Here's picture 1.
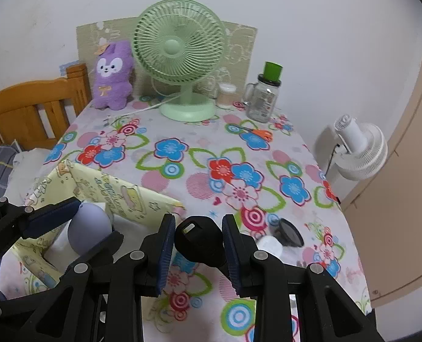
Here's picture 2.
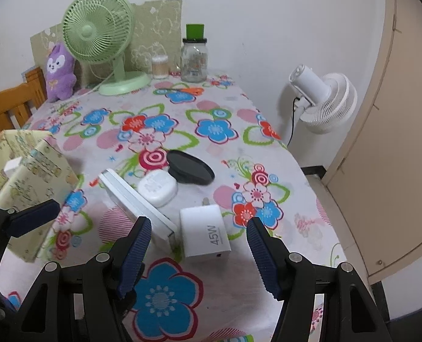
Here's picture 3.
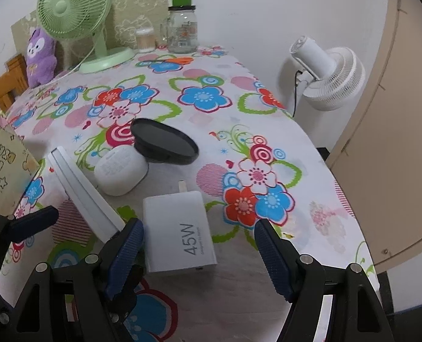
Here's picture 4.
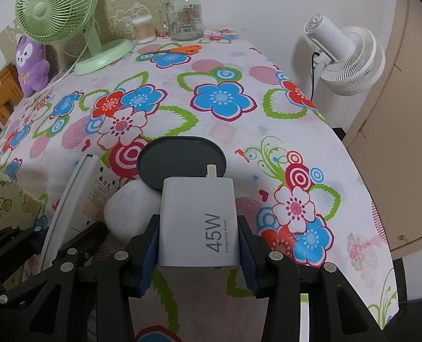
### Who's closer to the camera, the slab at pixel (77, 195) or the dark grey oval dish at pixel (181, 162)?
slab

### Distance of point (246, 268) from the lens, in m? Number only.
0.084

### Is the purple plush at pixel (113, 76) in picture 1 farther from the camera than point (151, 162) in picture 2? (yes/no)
yes

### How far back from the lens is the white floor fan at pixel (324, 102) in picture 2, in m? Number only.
0.582

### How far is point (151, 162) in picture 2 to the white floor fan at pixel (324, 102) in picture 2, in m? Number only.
0.659

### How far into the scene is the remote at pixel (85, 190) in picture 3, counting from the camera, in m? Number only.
0.112

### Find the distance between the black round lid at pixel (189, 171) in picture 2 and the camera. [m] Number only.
0.240

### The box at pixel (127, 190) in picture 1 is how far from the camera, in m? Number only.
0.212

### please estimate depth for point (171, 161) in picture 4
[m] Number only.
0.154

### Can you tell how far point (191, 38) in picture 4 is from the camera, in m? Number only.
0.363

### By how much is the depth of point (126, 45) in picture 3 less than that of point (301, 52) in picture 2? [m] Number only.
0.142

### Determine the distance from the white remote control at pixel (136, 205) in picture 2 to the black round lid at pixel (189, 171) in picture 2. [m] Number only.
0.085

